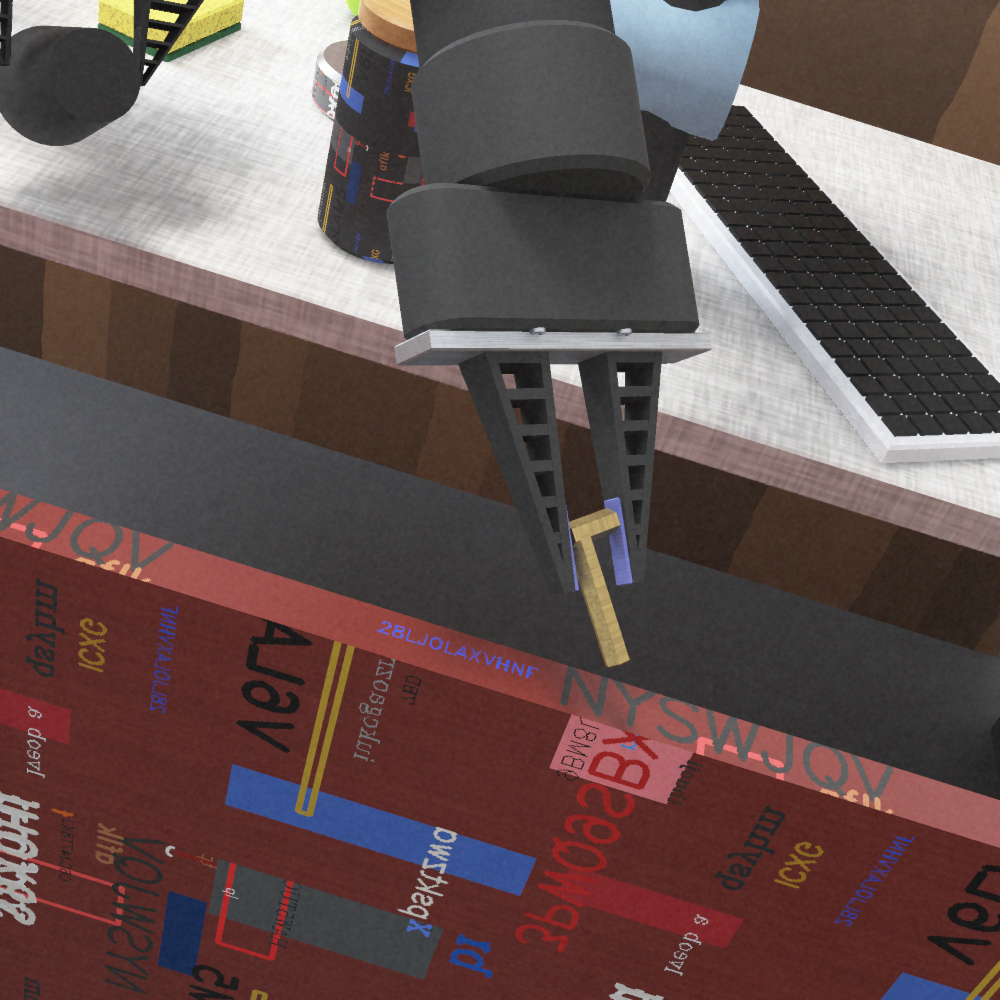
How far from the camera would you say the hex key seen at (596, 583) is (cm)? 41.3
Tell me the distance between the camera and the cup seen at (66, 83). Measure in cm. 68.5
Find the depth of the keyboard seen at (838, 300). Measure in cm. 90.6
